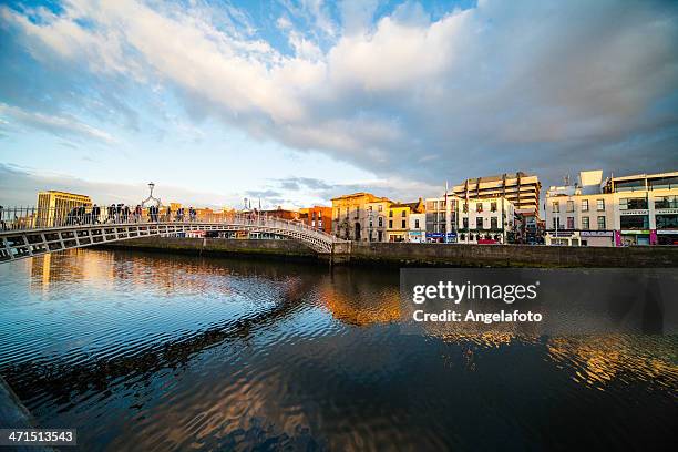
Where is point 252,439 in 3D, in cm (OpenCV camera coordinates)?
(-209, 512, 667)

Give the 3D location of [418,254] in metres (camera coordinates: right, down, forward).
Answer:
(10.33, 3.69, 36.25)

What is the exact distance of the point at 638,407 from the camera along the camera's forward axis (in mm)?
7977

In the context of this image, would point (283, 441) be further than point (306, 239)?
No

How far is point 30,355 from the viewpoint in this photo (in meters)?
11.1

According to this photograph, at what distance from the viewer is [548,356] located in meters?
11.2

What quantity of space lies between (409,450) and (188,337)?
36.9ft

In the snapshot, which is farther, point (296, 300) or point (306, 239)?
point (306, 239)

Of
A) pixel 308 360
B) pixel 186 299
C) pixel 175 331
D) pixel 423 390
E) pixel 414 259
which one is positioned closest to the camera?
pixel 423 390

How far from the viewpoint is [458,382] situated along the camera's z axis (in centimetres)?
926

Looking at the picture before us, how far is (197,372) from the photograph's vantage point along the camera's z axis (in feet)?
32.6

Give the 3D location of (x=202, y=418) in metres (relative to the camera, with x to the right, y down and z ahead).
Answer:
(-3.65, 5.13, 7.42)

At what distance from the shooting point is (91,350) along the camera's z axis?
38.4 ft

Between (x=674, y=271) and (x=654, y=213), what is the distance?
16.1 m

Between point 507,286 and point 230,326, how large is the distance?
23920mm

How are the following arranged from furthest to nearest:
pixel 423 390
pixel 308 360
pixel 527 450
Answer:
pixel 308 360 > pixel 423 390 > pixel 527 450

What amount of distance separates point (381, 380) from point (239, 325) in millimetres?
9011

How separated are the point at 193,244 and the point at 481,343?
5557 centimetres

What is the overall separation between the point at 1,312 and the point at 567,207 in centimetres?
6082

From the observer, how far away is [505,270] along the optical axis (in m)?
31.4

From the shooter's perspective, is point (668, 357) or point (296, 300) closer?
point (668, 357)

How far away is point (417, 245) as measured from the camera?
36.7 meters

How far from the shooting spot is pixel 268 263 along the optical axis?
1690 inches
